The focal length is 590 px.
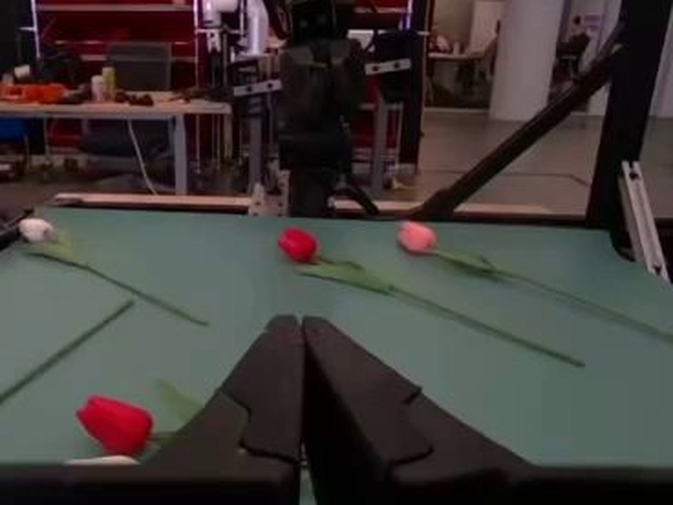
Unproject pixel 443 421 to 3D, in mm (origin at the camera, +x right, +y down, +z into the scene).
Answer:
(12, 19, 70)

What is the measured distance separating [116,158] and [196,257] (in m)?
3.26

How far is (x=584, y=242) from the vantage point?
2.524ft

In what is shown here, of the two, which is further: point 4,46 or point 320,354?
point 4,46

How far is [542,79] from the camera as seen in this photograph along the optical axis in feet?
17.39

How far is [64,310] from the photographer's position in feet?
1.69

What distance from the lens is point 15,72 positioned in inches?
121.36

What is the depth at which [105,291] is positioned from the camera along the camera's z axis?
0.56 meters

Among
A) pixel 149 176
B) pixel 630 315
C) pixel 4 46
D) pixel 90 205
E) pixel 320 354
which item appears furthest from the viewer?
pixel 4 46

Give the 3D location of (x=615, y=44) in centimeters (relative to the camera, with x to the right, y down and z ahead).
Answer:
(31.4, -23.7, 71.9)

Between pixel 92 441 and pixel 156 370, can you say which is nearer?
pixel 92 441

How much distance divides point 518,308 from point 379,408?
538 millimetres

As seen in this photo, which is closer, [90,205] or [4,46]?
[90,205]

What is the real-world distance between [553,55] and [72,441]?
555.7 centimetres

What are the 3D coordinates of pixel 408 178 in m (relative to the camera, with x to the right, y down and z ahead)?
(0.518, -0.553, 4.535)

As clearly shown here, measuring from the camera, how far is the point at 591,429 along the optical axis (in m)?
0.41

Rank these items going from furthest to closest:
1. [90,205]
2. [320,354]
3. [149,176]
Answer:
[149,176] → [90,205] → [320,354]

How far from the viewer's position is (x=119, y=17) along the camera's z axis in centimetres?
373.4

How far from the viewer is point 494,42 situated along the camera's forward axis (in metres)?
5.38

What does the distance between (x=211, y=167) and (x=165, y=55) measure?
0.70 meters

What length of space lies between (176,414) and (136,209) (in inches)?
18.82

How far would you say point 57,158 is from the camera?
457.2 centimetres

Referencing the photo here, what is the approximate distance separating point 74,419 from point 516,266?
0.49 metres
